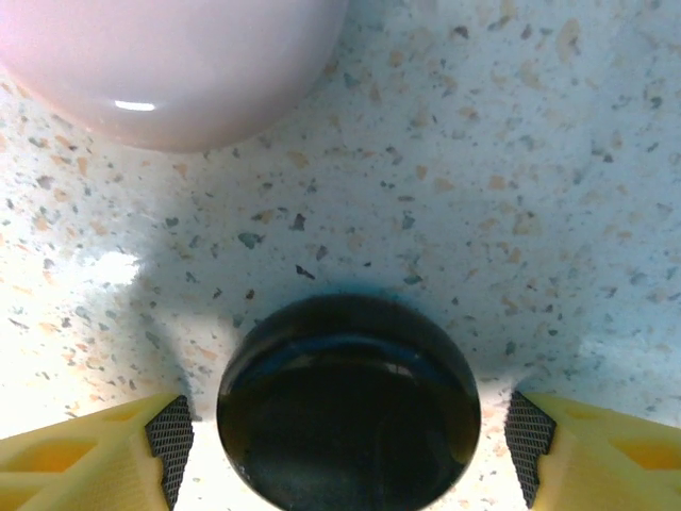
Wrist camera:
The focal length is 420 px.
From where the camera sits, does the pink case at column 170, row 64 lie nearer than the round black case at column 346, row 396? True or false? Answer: true
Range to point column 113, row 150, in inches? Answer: 2.8
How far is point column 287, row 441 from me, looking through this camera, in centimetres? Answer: 7.4
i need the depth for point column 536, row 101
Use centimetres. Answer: 6.6
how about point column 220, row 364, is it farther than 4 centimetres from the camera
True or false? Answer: true
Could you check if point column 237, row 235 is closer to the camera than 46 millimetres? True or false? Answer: false
